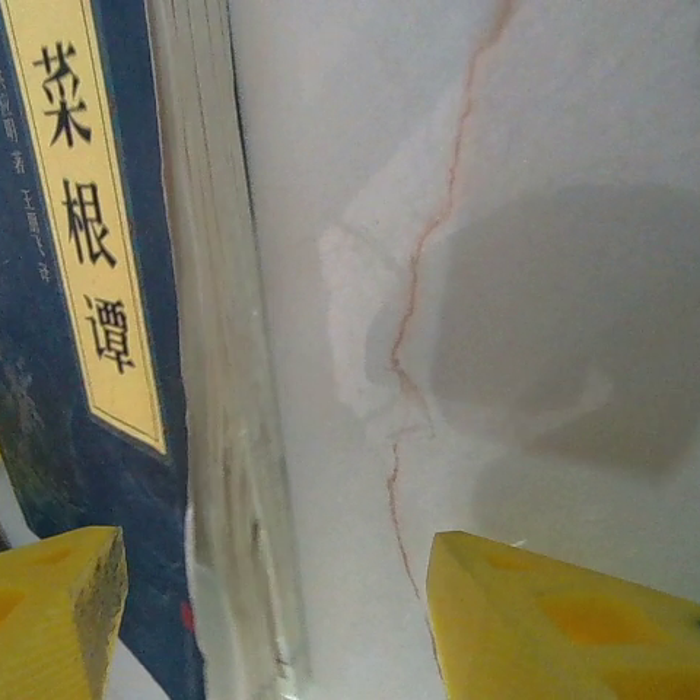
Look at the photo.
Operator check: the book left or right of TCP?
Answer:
Left
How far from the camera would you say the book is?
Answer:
10.6 cm
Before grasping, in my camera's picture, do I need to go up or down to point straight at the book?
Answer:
Up
